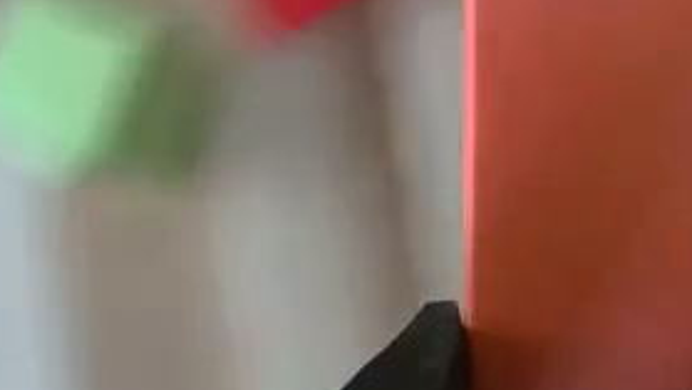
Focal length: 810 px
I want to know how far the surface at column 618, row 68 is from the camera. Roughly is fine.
about 9 cm
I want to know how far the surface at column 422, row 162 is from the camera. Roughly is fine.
about 17 cm
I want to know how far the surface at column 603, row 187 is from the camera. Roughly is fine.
about 9 cm
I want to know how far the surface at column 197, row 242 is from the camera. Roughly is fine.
about 19 cm
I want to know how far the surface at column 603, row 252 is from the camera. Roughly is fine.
about 9 cm
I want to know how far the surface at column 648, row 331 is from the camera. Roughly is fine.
about 9 cm
